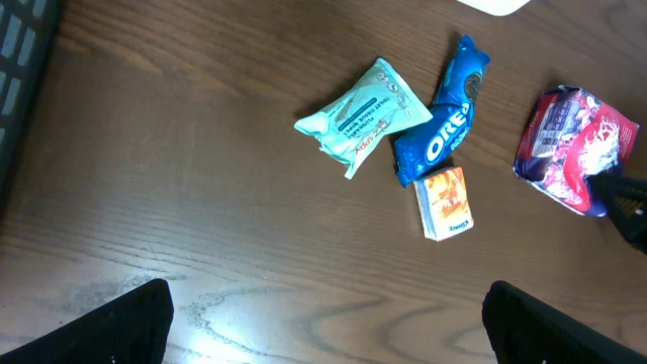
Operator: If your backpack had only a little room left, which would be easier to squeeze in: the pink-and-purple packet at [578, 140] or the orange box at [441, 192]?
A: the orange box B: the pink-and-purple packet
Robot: A
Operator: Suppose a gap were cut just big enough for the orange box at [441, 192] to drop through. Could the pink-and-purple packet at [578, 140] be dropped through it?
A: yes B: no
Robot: B
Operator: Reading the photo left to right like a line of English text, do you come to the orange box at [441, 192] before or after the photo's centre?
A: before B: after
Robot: B
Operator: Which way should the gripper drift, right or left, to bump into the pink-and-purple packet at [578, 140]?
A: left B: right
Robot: B
